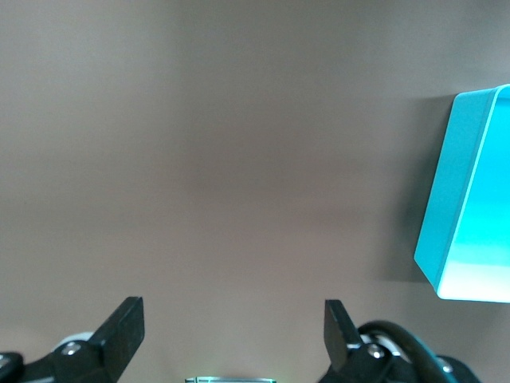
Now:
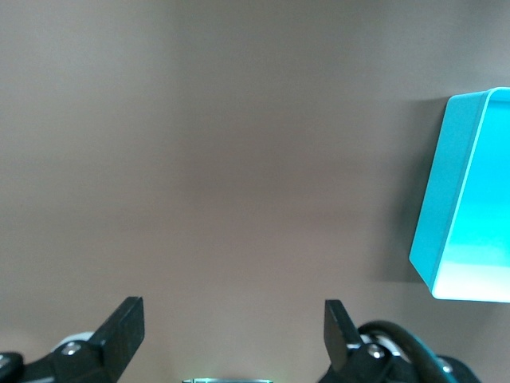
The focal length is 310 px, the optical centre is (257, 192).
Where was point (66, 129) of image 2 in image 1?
[68, 126]
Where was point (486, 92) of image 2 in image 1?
[494, 90]
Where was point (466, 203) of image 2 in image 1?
[472, 202]
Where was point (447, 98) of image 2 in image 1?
[454, 96]
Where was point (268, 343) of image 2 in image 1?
[270, 343]
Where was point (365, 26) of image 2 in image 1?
[371, 22]
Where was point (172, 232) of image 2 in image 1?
[174, 231]
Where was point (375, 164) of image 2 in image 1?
[380, 163]
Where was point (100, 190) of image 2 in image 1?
[101, 188]
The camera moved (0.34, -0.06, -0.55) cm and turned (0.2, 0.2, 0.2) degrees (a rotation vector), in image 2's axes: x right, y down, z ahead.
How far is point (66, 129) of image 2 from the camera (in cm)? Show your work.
In image 1: (68, 126)
Lens distortion: small
With the camera's turn undone = (68, 126) rotated by (-0.2, -0.2, -0.2) degrees = (66, 128)
Shift in y = 128 - 129 = -1 px, too small to triangulate
Depth ≈ 49.9 cm
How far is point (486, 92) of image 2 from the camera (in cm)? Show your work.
In image 1: (494, 90)
Lens distortion: small
With the camera's turn undone = (494, 90) rotated by (-0.2, -0.2, -0.2) degrees = (492, 91)
Shift in x = 492 - 486 = 6 px, too small to triangulate
Depth ≈ 41.4 cm
